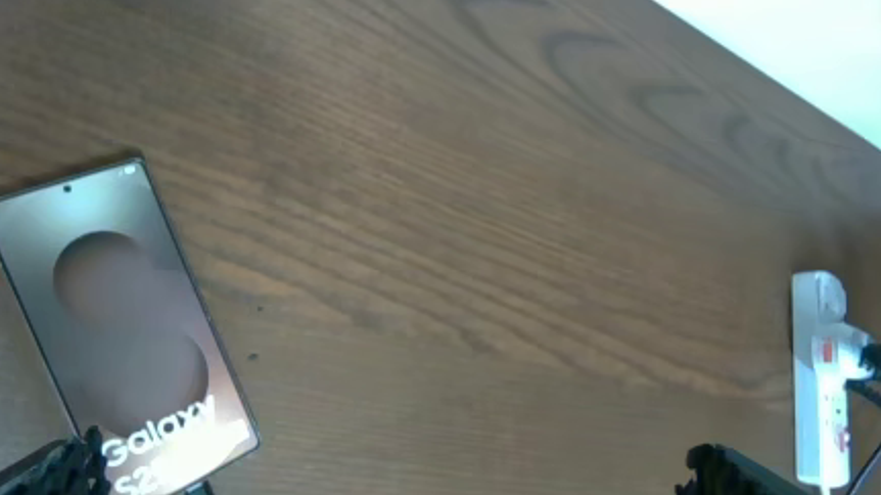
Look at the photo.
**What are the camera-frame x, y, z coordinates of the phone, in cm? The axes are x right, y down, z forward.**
-15.5, 0.4, 31.8

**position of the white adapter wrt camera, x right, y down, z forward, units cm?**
39.7, 8.9, 62.5

